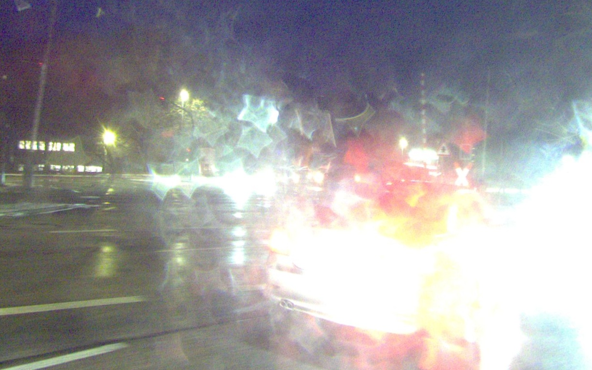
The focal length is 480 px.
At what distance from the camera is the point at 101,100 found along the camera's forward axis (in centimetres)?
4700

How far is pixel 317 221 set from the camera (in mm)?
3947

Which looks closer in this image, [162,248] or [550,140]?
[162,248]

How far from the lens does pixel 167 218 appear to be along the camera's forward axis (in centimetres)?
1353

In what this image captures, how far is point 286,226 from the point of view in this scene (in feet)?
13.1

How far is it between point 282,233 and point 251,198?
19338 mm

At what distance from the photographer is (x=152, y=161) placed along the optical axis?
2140 inches

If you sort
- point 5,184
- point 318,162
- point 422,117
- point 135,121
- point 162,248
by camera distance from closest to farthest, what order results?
point 162,248
point 422,117
point 5,184
point 135,121
point 318,162

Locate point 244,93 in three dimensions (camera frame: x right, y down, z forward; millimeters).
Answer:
(-6100, -10312, 55335)

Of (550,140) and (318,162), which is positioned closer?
(318,162)

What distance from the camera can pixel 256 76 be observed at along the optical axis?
61002 mm

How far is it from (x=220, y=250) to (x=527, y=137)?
5227 cm

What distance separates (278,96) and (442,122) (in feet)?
140

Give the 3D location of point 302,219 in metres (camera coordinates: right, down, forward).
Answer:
(0.05, 0.28, 3.97)

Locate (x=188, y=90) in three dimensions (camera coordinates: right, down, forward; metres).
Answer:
(-11.16, -9.39, 48.32)

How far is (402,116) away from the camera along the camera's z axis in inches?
846

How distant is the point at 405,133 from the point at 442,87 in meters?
2.43

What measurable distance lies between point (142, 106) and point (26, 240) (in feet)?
144

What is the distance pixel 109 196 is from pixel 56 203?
4.86 meters

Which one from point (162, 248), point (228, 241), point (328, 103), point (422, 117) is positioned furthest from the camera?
point (328, 103)

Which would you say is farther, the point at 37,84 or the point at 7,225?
the point at 37,84

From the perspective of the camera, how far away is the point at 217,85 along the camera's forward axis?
196 feet

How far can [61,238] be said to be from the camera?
925 cm
